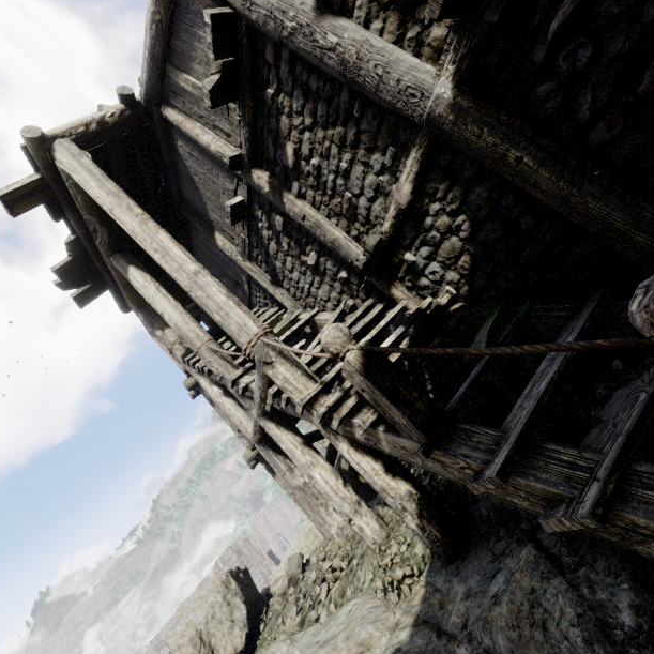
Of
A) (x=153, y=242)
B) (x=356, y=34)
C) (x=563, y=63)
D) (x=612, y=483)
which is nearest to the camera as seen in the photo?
(x=612, y=483)

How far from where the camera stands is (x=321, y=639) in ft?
16.9

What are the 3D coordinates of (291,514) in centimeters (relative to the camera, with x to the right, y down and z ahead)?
(-554, 2968, 5474)

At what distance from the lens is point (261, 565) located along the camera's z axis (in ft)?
96.1

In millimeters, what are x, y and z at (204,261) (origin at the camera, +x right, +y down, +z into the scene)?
(-3535, -1901, 9987)

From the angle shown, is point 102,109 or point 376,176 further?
point 102,109

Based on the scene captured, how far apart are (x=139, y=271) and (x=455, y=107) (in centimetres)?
676

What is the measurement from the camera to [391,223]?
14.3 feet

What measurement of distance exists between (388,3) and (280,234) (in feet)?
12.8

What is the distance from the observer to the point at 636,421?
195cm

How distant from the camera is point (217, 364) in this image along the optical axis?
6.54 meters

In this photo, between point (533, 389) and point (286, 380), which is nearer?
point (533, 389)

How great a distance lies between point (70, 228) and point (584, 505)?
9.17m

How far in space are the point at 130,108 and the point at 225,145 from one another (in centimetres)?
231

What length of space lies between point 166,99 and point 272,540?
56.7 meters

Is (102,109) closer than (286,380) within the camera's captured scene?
No

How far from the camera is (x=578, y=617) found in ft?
6.58

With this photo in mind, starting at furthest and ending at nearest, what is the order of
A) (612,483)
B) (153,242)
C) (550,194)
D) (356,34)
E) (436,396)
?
(436,396), (153,242), (356,34), (550,194), (612,483)

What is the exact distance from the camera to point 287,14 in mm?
3653

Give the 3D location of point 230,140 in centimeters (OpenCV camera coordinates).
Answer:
(-166, -323, 593)

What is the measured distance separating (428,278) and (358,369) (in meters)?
2.34

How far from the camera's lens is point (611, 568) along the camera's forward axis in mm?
2022

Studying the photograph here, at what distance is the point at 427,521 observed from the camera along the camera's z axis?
3.69 metres
